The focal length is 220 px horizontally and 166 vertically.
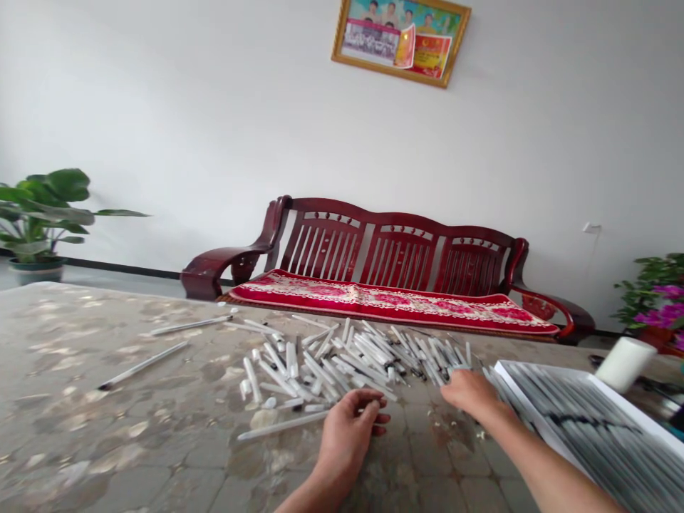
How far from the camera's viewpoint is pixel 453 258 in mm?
1419

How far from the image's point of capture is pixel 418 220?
142.4 centimetres

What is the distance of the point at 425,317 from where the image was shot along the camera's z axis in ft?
3.20

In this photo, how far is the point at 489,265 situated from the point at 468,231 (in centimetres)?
36.0

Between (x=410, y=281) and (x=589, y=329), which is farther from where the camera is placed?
(x=410, y=281)

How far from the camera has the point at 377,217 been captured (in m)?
1.41

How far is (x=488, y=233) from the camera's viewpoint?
1420mm

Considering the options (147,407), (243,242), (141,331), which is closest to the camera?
(147,407)

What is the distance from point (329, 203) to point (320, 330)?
112.6 cm

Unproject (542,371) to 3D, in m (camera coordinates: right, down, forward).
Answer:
(0.481, 0.370, 0.463)

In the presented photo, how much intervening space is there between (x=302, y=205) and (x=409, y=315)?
1084 millimetres

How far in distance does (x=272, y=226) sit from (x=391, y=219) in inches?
29.10

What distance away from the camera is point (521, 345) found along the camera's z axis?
0.62 metres

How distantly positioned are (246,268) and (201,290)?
0.29 m

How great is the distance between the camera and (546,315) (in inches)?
42.19

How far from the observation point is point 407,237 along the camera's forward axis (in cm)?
142.2

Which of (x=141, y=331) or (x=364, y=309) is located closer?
(x=141, y=331)

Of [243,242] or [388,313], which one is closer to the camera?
[388,313]

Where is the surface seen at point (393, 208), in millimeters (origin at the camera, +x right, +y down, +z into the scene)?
(373, -463, 1554)

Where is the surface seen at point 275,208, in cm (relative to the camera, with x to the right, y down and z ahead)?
(-37.8, -38.0, 142.9)

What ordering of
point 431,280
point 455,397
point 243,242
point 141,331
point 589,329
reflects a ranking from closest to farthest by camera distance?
point 455,397
point 141,331
point 589,329
point 431,280
point 243,242

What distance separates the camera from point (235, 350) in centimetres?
52.3

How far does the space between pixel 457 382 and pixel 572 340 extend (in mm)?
1071
